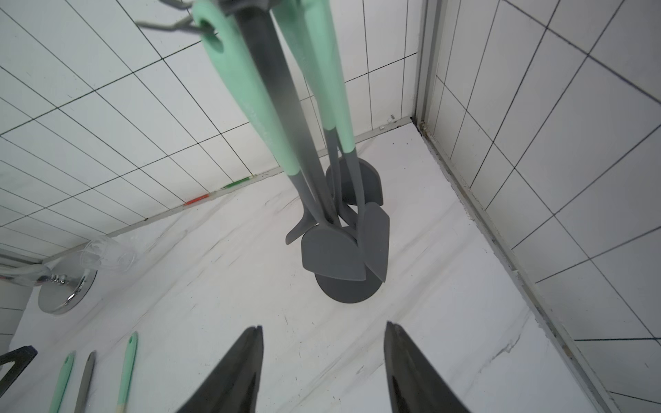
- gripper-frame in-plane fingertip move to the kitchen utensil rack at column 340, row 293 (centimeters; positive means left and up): (-3.2, -23.3)
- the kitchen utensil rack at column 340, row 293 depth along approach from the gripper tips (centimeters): 25.1
